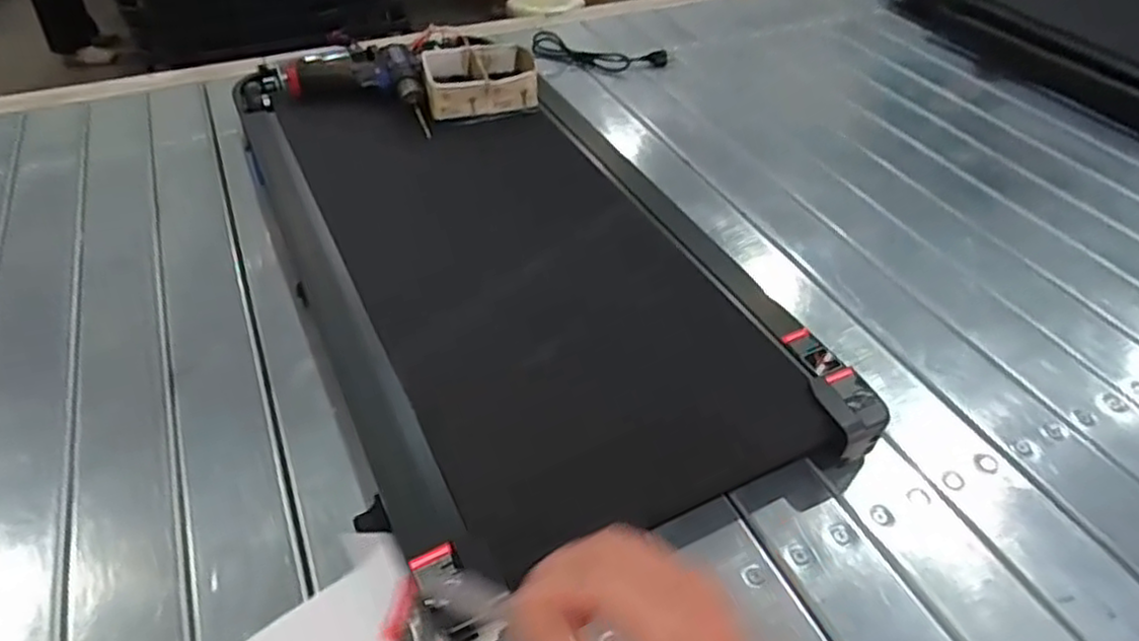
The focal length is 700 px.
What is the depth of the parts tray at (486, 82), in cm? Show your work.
Edge pixels: (425, 86), (537, 75)
Real size ≈ 18.4 cm
Size in pixels = √((537 - 425)² + (86 - 75)²) = 113 px
Distance from the camera = focal length · real size / size in pixels = 700 · 18.4 / 113 = 114.0 cm
